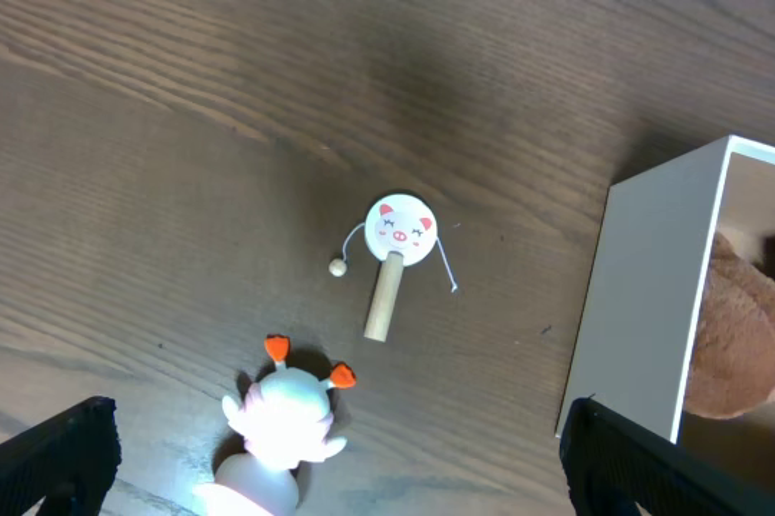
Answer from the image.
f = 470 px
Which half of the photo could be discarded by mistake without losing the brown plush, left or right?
left

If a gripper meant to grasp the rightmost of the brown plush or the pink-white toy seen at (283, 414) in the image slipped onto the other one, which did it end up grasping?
the pink-white toy

